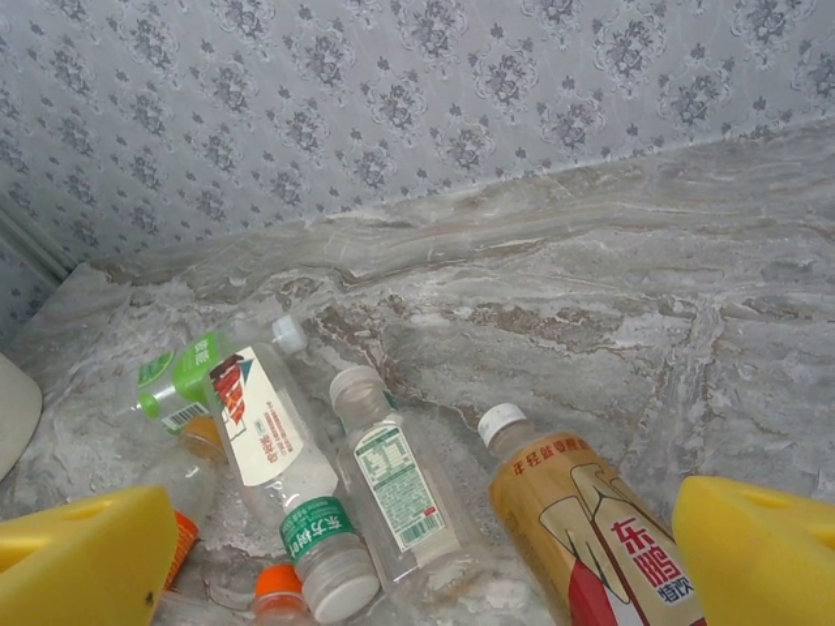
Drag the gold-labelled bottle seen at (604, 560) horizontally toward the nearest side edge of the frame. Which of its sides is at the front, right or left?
right
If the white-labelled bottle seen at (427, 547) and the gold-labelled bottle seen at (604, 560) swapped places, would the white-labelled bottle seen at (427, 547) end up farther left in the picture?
no
